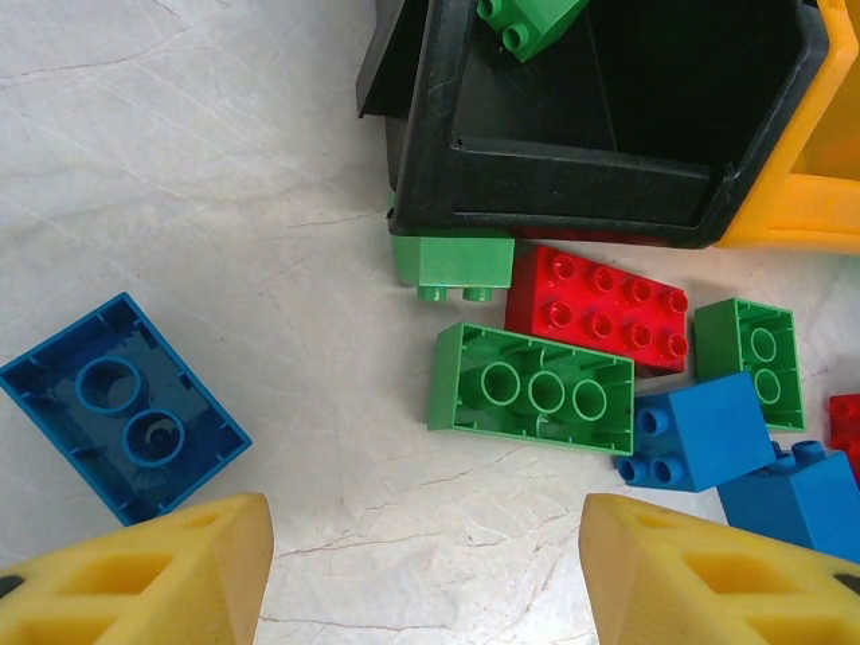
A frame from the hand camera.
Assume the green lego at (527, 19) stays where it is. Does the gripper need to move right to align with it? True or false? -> True.
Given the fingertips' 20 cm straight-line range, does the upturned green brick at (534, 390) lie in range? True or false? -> True.
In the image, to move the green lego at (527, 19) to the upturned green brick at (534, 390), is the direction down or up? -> Down.
